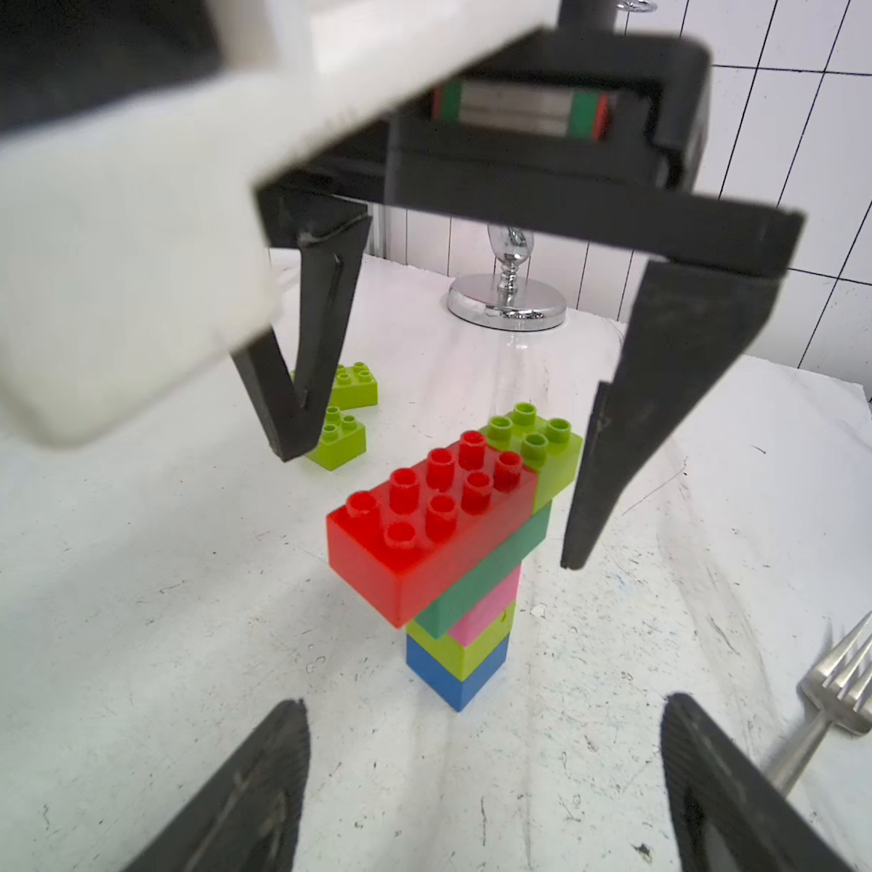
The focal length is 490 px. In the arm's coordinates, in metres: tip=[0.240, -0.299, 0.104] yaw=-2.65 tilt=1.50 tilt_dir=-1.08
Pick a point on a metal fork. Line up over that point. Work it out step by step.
Metal fork: at (849, 703)
Going straight down, the gripper lands: below the image
Gap right in the image ≈ 0.167 m
Gap up in the image ≈ 0.069 m
Image right, in the arm's axes = (cos(yaw), sin(yaw)) = (cos(-2.65), sin(-2.65)) = (-0.882, -0.472)
Image up, in the arm's axes = (-sin(yaw), cos(yaw)) = (0.472, -0.882)
Move = gap right × image right + gap up × image up = 0.167 × (-0.882, -0.472) + 0.069 × (0.472, -0.882) = (-0.115, -0.140) m
Goal = tip + move = (0.240, -0.299) + (-0.115, -0.140) = (0.125, -0.439) m
Length of the move = √((-0.115)² + (-0.140)²) = 0.181 m
Lined up before moving (within 0.02 m)? 0.181 ≥ 0.02, so no
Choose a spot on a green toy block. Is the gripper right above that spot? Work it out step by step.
Green toy block: at (341, 446)
Going straight down, the gripper lands: below the image
Gap right in the image ≈ -0.078 m
Gap up in the image ≈ 0.203 m
Image right, in the arm's axes = (cos(yaw), sin(yaw)) = (cos(-2.65), sin(-2.65)) = (-0.882, -0.472)
Image up, in the arm's axes = (-sin(yaw), cos(yaw)) = (0.472, -0.882)
Move = gap right × image right + gap up × image up = -0.078 × (-0.882, -0.472) + 0.203 × (0.472, -0.882) = (0.165, -0.142) m
Goal = tip + move = (0.240, -0.299) + (0.165, -0.142) = (0.405, -0.441) m
Length of the move = √(0.165² + (-0.142)²) = 0.218 m
Lined up (within 0.02 m)? 0.218 ≥ 0.02, so no
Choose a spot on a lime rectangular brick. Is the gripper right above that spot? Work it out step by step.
Lime rectangular brick: at (461, 658)
Going straight down, the gripper lands: below the image
Gap right in the image ≈ 0.001 m
Gap up in the image ≈ 0.059 m
Image right, in the arm's axes = (cos(yaw), sin(yaw)) = (cos(-2.65), sin(-2.65)) = (-0.882, -0.472)
Image up, in the arm's axes = (-sin(yaw), cos(yaw)) = (0.472, -0.882)
Move = gap right × image right + gap up × image up = 0.001 × (-0.882, -0.472) + 0.059 × (0.472, -0.882) = (0.027, -0.053) m
Goal = tip + move = (0.240, -0.299) + (0.027, -0.053) = (0.267, -0.352) m
Length of the move = √(0.027² + (-0.053)²) = 0.059 m
Lined up (within 0.02 m)? 0.059 ≥ 0.02, so no
